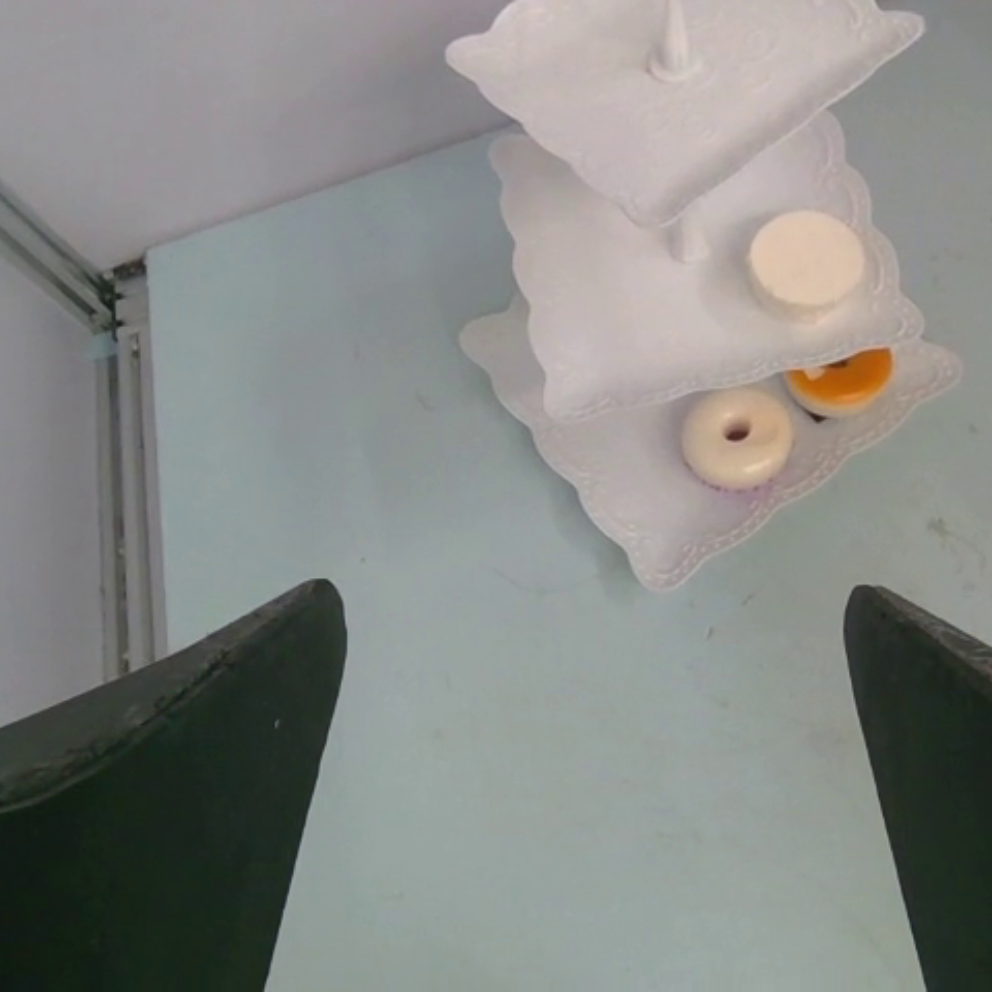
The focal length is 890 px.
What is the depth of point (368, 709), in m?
0.55
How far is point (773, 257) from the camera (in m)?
0.45
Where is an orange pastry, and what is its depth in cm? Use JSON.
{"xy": [840, 387], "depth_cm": 54.6}
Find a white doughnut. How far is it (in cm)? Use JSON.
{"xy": [736, 439], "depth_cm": 55.5}
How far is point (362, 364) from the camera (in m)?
0.65
